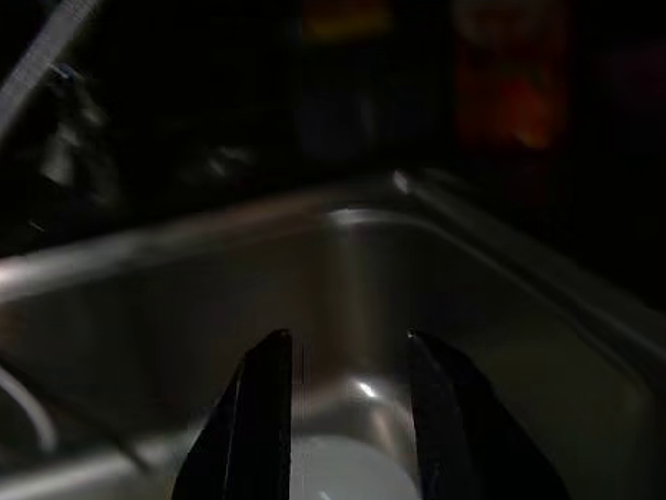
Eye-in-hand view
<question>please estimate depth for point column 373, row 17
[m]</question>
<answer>Maybe 0.487 m.</answer>
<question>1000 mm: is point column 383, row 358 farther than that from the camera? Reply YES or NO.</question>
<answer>NO</answer>
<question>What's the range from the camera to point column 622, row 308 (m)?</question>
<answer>The depth is 0.294 m.</answer>
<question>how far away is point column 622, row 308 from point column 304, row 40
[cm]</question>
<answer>Best guess: 32.8 cm.</answer>
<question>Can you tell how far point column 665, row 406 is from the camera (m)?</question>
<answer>Looks like 0.258 m.</answer>
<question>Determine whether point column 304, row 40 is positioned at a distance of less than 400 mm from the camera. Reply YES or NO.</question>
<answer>NO</answer>
